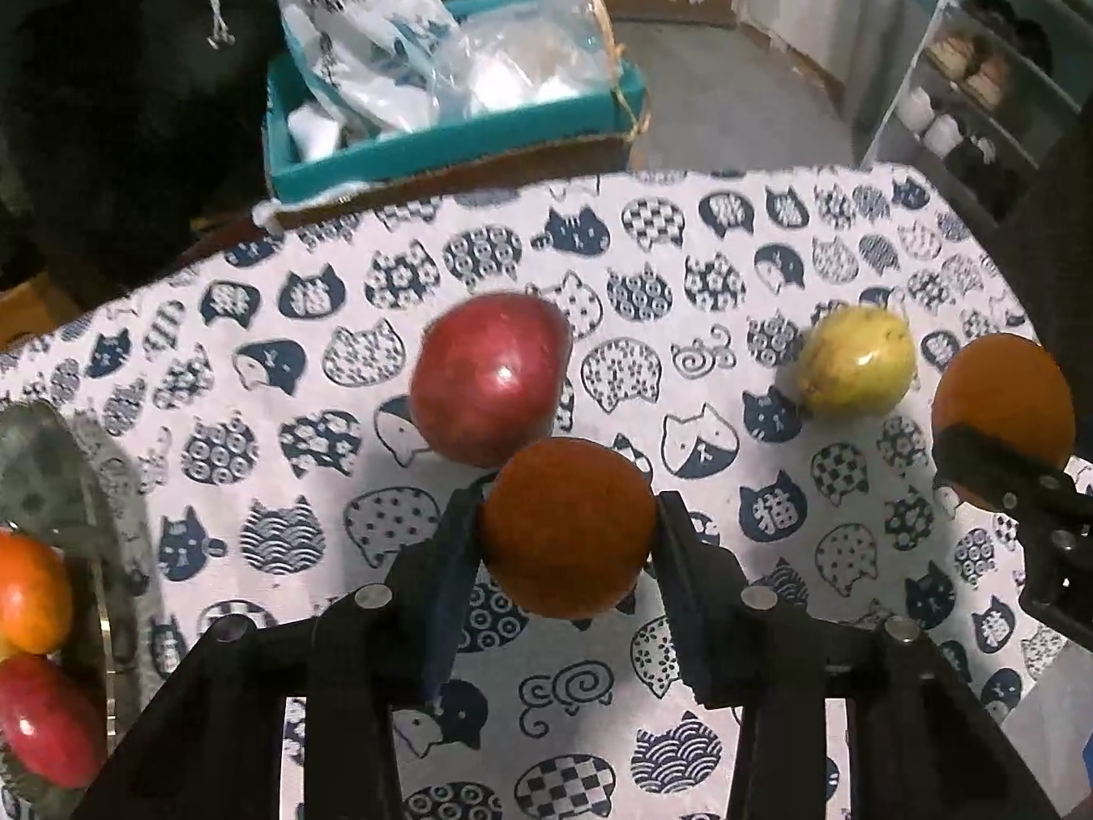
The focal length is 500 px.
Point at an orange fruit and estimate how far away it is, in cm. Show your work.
Position in the image: (567, 516)
Opposite edges: (490, 491), (642, 567)
Size in the image = √((642 - 490)² + (567 - 491)²) = 170 px
Real size ≈ 3.7 cm
Depth = focal length · real size / size in the image = 500 · 3.7 / 170 = 10.9 cm
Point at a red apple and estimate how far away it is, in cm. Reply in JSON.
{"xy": [491, 363], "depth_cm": 17.4}
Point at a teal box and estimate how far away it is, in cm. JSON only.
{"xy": [441, 147], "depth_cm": 37.2}
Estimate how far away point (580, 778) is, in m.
0.15
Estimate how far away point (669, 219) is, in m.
0.29
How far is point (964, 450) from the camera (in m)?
0.11
